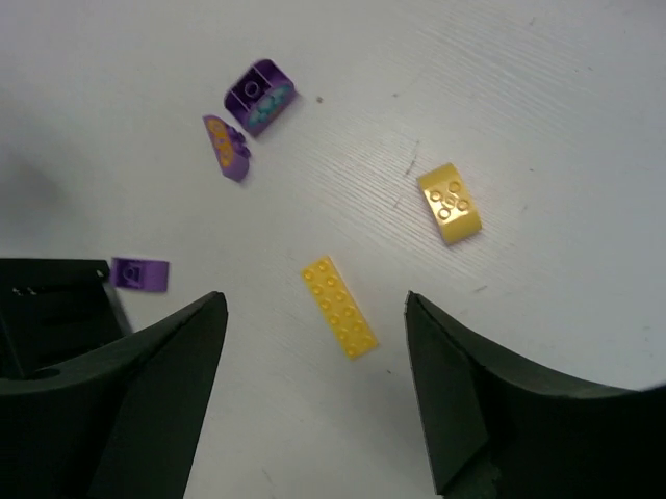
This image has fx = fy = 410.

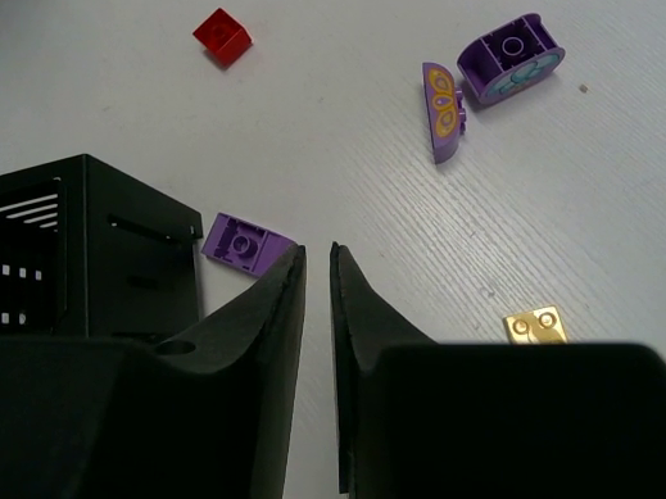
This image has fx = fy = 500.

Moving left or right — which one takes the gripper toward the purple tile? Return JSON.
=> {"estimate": "right"}
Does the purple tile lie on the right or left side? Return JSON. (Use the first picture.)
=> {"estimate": "left"}
